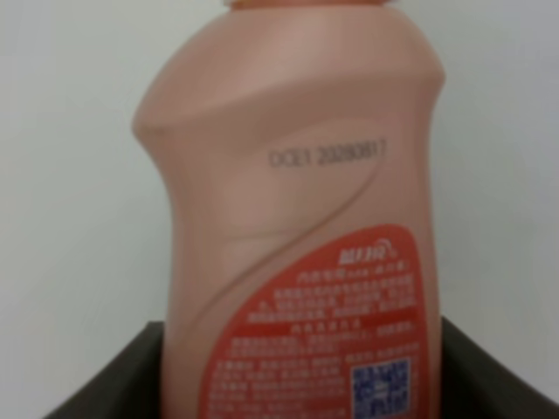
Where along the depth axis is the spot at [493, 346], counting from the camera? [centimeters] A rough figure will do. 16 cm
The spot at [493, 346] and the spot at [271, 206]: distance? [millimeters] 108 mm
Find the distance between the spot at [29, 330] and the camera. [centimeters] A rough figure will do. 15 cm
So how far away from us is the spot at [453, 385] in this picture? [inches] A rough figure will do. 4 in
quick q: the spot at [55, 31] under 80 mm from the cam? Nope
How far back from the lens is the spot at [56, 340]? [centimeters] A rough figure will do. 16 cm
